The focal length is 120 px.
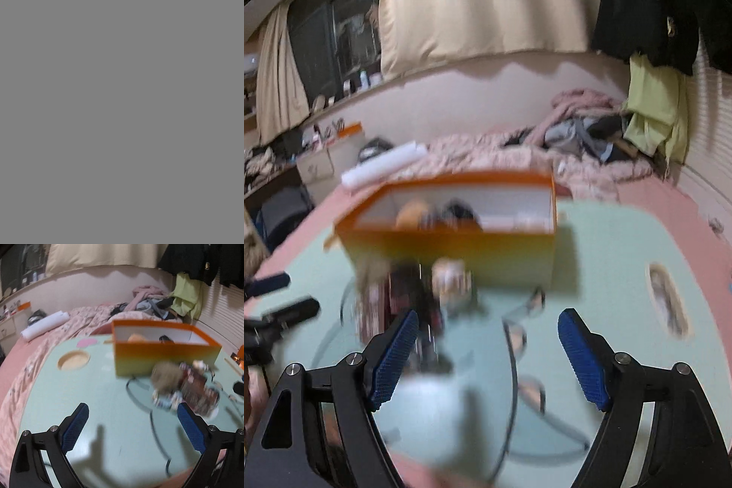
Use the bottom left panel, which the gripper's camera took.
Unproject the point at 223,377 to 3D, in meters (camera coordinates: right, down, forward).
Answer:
(0.261, 0.029, 0.212)

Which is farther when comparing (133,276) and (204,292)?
(133,276)

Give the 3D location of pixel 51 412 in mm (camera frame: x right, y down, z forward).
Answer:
(-120, 76, 156)

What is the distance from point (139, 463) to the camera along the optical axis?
3.96 inches

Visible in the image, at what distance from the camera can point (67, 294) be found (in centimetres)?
107.1

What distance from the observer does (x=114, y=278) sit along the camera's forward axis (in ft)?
3.474

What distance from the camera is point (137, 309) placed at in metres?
0.936

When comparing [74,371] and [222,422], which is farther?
[74,371]

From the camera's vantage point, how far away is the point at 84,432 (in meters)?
0.136

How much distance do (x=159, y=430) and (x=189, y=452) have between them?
0.057m

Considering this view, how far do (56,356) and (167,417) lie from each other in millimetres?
298

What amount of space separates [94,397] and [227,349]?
107.2 cm

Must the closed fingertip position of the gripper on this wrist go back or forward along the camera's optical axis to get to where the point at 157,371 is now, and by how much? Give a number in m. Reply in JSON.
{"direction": "forward", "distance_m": 0.052}

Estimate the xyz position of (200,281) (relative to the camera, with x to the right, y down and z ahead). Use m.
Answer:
(0.680, -0.784, 0.644)

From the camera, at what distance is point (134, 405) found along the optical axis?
173 millimetres

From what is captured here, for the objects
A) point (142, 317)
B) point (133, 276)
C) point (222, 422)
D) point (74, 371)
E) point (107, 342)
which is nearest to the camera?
point (222, 422)

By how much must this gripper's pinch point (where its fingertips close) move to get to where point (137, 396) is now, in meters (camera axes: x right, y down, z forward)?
(0.014, 0.013, 0.058)

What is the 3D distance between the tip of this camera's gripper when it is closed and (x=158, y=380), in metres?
0.068

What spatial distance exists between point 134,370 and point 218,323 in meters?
1.021

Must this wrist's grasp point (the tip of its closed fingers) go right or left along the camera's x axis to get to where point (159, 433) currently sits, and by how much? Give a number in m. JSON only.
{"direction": "right", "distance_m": 0.039}

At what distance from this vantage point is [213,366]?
0.829 feet

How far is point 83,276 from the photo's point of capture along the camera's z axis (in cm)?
97.2

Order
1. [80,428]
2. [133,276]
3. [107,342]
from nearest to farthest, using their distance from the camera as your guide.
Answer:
1. [80,428]
2. [107,342]
3. [133,276]

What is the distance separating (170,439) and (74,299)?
1.491 meters

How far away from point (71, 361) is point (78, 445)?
0.201 meters

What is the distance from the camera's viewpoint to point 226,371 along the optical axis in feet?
0.748

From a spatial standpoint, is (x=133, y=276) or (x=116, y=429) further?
(x=133, y=276)
